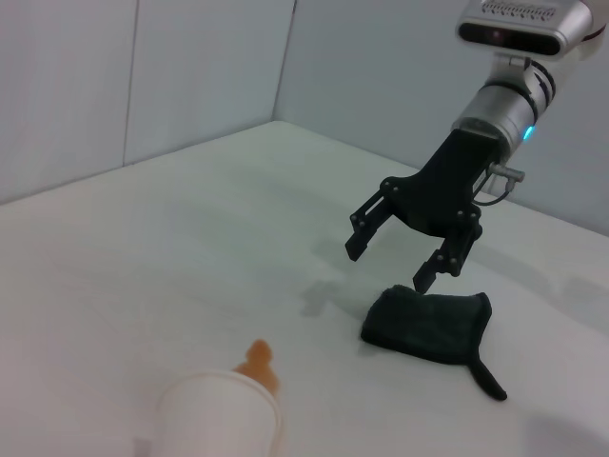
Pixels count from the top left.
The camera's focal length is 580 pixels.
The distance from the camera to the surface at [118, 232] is 57 centimetres.
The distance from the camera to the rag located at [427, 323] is 52 centimetres.
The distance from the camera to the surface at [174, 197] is 67 centimetres.
